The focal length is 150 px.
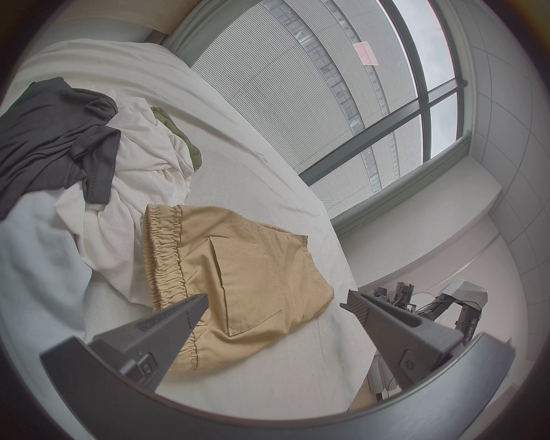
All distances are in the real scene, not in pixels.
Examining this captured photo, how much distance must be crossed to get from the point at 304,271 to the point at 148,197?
403 millimetres

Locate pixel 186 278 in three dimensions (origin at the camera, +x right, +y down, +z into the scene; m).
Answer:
(-0.083, 0.055, 0.123)

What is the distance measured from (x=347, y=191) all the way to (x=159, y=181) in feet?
6.265

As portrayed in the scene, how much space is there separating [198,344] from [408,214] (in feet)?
7.706

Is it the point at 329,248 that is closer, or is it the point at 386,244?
the point at 329,248

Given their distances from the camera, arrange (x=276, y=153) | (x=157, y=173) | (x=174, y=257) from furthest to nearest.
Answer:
1. (x=276, y=153)
2. (x=157, y=173)
3. (x=174, y=257)

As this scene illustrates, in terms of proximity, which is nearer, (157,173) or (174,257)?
(174,257)

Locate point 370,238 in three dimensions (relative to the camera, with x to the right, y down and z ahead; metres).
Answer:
(1.293, 0.240, 1.777)

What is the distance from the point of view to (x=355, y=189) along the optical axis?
171.7 centimetres

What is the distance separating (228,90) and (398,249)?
2.372 m

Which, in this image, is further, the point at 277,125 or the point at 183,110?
the point at 277,125

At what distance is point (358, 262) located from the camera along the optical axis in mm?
1763

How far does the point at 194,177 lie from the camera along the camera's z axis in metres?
0.258

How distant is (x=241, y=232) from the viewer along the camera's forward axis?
244 millimetres

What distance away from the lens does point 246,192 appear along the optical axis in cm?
38.3

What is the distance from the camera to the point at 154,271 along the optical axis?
0.332 feet

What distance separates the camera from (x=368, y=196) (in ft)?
5.332

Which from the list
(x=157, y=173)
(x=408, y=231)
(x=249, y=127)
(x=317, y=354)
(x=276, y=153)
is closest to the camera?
(x=157, y=173)

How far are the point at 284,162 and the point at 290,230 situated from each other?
70.0cm

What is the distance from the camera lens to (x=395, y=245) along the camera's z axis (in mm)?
1551

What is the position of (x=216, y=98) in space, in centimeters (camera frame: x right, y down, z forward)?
(-30.3, -64.7, 61.7)

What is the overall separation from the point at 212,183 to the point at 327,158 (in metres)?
1.330

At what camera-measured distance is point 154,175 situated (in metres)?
0.142
